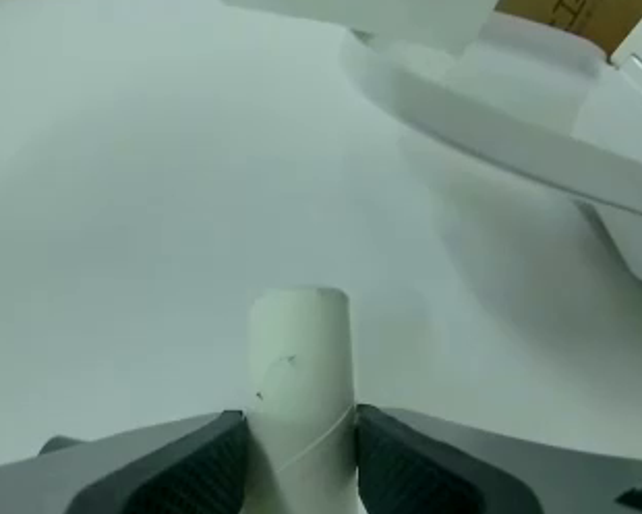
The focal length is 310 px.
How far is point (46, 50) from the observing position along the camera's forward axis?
0.375 metres

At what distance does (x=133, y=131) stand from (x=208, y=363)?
0.270m

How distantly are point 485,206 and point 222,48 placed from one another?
19.70 inches

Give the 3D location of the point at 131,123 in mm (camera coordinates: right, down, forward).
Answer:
(-213, -154, 300)

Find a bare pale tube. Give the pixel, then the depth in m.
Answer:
(295, 347), 0.110 m

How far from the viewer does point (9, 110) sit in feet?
0.848

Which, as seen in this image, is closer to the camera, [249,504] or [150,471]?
[150,471]

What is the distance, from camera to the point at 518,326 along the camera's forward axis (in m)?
0.276

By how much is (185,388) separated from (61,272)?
4.91 inches

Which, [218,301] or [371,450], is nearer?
[371,450]

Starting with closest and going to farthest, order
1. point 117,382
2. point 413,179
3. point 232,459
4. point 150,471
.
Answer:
1. point 150,471
2. point 232,459
3. point 117,382
4. point 413,179

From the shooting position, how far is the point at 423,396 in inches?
8.26

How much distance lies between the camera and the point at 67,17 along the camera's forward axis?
498 millimetres

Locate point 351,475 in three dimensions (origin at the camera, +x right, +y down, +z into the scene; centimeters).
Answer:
(1.3, 8.4, 10.6)

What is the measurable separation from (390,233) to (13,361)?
1.035 feet

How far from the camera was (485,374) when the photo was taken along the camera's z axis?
0.236 metres

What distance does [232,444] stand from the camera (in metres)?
0.095

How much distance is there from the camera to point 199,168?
0.928 feet
